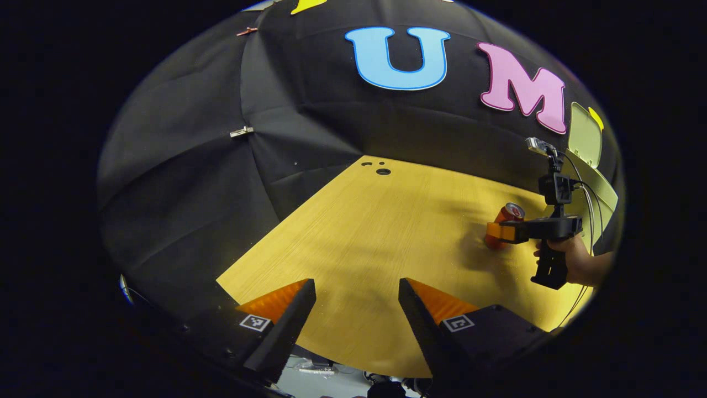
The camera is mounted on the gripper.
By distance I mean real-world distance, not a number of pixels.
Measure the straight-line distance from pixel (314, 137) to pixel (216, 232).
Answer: The estimated distance from pixel (216, 232) to pixel (314, 137) is 61.0 cm.
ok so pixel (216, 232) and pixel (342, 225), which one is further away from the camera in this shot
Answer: Of pixel (216, 232) and pixel (342, 225), the one with the larger depth is pixel (216, 232).
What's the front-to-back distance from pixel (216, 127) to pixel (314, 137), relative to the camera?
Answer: The depth gap between pixel (216, 127) and the farther pixel (314, 137) is 25.3 cm.
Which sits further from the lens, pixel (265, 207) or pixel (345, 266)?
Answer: Between pixel (345, 266) and pixel (265, 207), the object deeper in the scene is pixel (265, 207).
